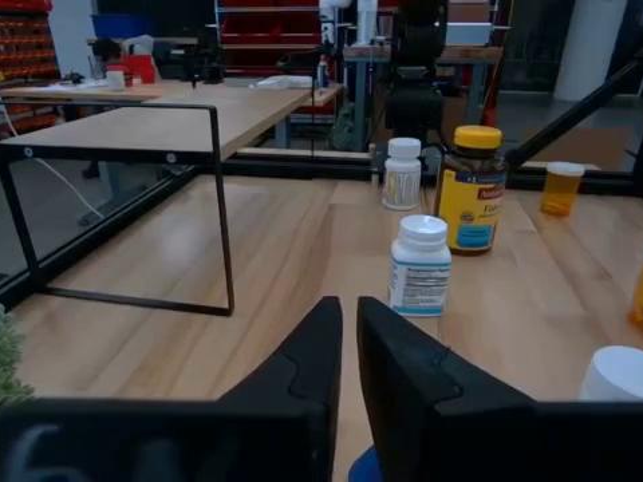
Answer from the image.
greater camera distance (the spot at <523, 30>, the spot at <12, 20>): spot at <523, 30>
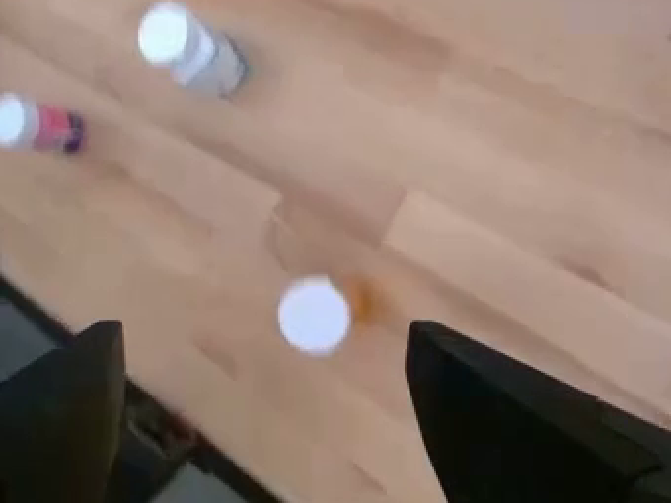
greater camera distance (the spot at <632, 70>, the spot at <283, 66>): spot at <283, 66>
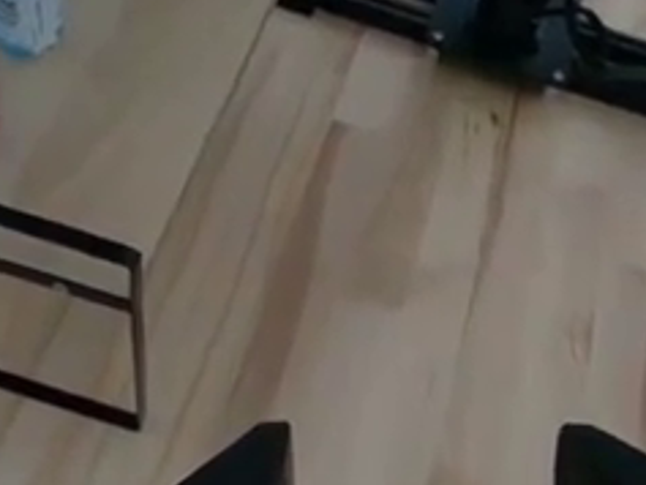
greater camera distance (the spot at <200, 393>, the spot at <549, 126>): spot at <549, 126>
